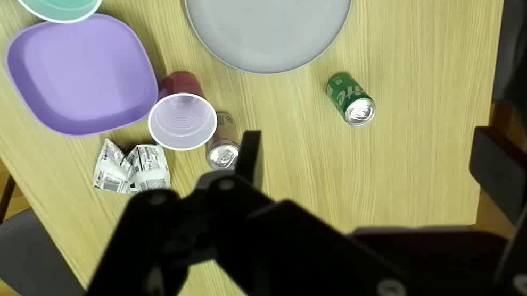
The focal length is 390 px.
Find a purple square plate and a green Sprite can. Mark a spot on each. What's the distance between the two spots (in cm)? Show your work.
Purple square plate: pixel (79, 65), depth ≈ 58.2 cm
Green Sprite can: pixel (353, 102), depth ≈ 62.3 cm
Difference across the image ≈ 42.0 cm
Depth difference = 62.3 − 58.2 = 4.1 cm
Total distance = √(difference across the image² + depth difference²) = √(42.0² + 4.1²) = 42.2 cm
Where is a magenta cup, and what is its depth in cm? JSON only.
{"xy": [182, 118], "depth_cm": 61.6}
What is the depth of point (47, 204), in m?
0.674
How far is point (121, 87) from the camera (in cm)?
61.3
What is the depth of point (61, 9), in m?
0.463
